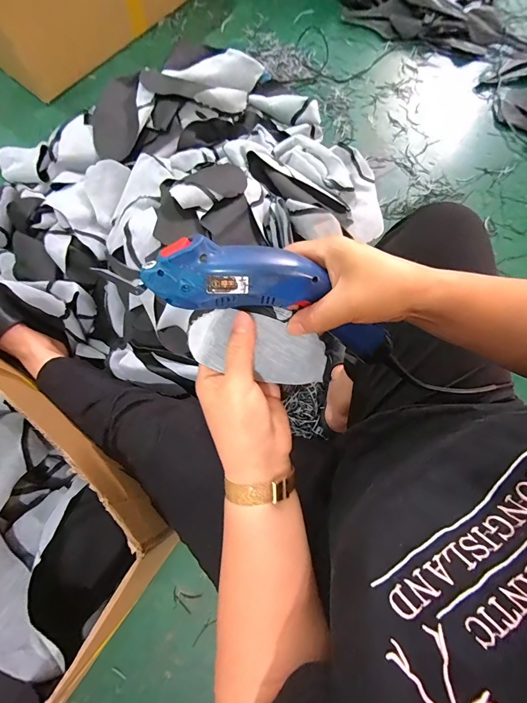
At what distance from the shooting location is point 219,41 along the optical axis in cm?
108.2

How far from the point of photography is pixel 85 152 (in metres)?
0.85

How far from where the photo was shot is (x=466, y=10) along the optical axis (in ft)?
3.42

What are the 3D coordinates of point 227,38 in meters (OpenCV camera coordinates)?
(-0.115, -1.011, 1.097)

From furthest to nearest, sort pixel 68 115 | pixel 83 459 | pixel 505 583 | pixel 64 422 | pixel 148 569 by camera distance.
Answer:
pixel 68 115, pixel 148 569, pixel 64 422, pixel 83 459, pixel 505 583

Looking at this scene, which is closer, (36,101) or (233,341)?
(233,341)

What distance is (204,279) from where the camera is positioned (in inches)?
9.39

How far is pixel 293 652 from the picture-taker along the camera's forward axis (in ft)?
0.75

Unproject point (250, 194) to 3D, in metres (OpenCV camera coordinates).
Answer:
(-0.030, -0.346, 0.748)

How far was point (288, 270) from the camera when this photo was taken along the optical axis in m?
0.25

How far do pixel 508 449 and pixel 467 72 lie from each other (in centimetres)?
132.7

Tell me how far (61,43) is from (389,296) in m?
1.39

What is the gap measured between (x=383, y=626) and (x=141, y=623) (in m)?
0.64

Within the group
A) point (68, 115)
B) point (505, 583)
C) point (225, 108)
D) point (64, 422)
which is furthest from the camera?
point (68, 115)

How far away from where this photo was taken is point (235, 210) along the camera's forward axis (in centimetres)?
71.0

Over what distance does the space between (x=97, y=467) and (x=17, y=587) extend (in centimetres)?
23.9

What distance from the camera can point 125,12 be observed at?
40.68 inches

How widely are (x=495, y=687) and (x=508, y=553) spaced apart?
6.4cm

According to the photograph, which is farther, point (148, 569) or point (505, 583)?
point (148, 569)

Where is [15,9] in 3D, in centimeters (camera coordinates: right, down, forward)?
(-69.2, -95.4, 94.7)

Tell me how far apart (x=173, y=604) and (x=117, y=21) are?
1.57m

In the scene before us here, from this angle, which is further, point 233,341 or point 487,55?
point 487,55

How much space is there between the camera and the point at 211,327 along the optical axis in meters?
0.29
